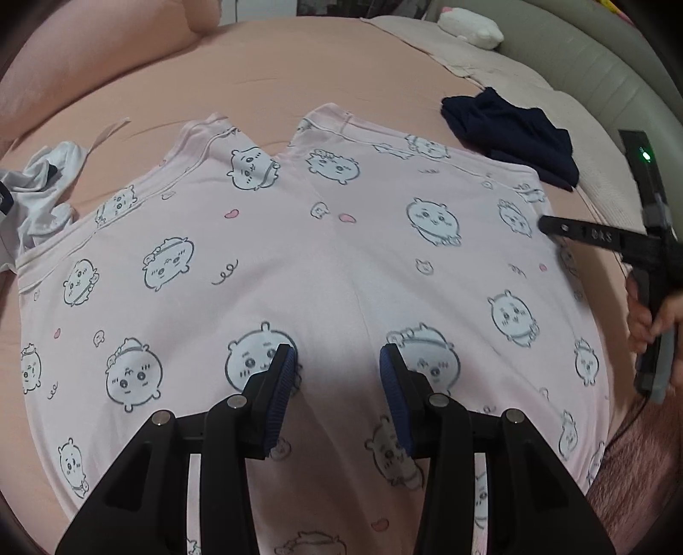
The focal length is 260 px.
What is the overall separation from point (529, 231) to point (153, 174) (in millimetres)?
346

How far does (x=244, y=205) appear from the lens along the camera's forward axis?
0.536ft

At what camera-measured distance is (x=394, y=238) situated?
6.50 inches

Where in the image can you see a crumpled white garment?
(39, 191)

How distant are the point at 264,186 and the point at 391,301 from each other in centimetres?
11.6

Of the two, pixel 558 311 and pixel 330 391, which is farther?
pixel 558 311

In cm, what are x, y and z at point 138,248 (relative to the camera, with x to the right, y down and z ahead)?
(-13.6, -2.4, 14.3)

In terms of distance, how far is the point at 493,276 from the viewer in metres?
0.166

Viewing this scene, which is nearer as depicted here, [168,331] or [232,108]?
[168,331]

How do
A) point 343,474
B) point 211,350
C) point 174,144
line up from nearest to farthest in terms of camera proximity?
point 343,474, point 211,350, point 174,144

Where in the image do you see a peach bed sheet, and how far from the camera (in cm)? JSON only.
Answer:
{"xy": [298, 64], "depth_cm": 30.8}

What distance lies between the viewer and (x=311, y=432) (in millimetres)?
107

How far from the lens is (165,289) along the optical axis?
0.438 ft

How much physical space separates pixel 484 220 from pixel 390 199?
0.278 ft

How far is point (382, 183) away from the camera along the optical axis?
188 millimetres

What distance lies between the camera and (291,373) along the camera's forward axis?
0.367ft

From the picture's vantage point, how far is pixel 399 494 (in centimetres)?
9.5

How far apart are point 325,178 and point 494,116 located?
0.839 feet

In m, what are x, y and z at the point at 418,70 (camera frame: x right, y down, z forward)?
(0.158, -0.410, 0.365)
